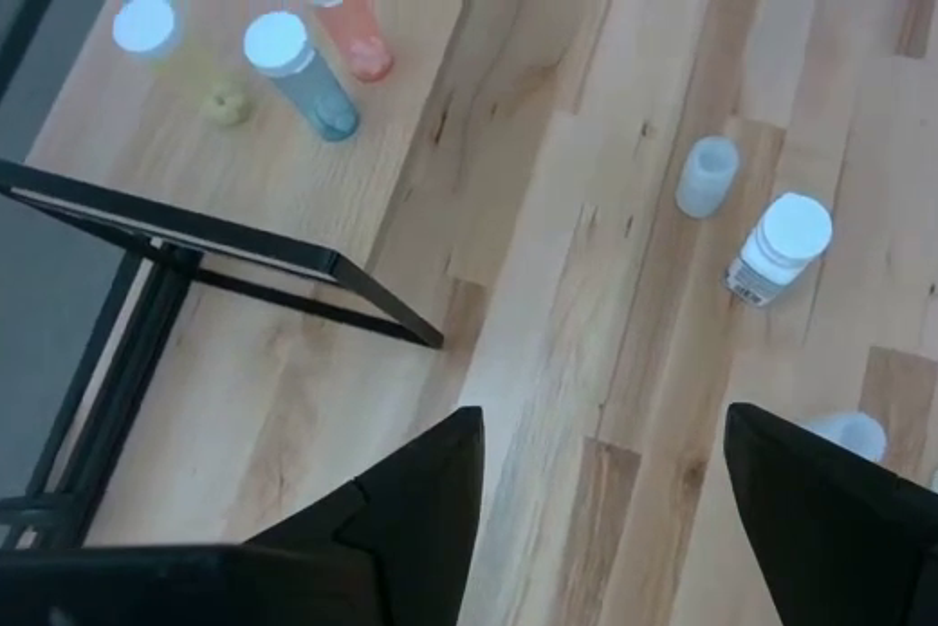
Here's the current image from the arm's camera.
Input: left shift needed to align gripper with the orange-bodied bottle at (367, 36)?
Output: Yes
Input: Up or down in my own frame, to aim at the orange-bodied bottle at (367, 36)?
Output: In the picture, up.
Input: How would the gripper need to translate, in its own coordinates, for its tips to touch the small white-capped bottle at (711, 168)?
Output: Estimate: 91 millimeters to the right, 26 millimeters up and 288 millimeters forward.
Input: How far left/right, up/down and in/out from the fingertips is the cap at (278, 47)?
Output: Travel 122 millimeters to the left, 84 millimeters up and 166 millimeters forward.
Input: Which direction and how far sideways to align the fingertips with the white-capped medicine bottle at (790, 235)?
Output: Close to 127 millimeters to the right.
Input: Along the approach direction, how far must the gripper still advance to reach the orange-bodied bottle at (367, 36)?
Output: 216 millimeters ahead.
